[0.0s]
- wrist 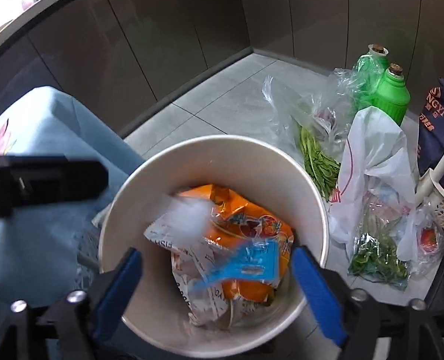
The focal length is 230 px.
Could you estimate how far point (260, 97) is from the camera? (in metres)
That's 0.988 metres.

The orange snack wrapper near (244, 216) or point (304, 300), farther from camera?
That's the orange snack wrapper near (244, 216).

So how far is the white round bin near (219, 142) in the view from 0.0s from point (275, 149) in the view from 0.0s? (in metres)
Roughly 0.058 metres.

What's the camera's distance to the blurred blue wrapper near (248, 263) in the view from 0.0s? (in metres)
Approximately 0.219 metres.

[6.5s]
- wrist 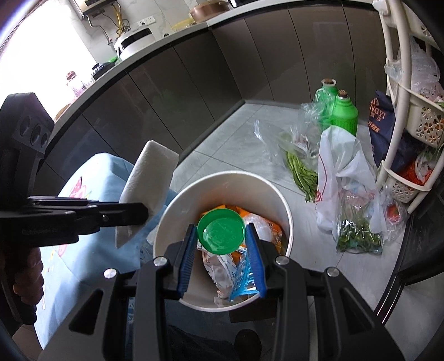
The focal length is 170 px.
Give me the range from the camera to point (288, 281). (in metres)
Estimated at 0.061 metres.

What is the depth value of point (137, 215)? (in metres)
About 0.127 metres from the camera.

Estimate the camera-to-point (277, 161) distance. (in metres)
Depth: 0.815 metres.

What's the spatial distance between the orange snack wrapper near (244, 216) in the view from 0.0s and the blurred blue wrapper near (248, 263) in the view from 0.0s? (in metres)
Looks like 0.052 metres.

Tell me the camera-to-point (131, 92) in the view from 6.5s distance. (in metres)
Maybe 0.773 metres.

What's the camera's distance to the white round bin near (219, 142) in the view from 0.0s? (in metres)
It's roughly 0.224 metres from the lens.

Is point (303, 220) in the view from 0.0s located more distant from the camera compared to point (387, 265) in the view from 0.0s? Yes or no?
no

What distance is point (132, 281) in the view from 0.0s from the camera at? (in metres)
Looks like 0.094 metres.

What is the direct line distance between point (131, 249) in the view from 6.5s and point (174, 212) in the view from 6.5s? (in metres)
About 0.095 metres.

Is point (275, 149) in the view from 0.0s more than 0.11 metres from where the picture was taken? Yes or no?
yes

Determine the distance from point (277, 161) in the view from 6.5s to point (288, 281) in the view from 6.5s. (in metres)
It comes to 0.804 metres.

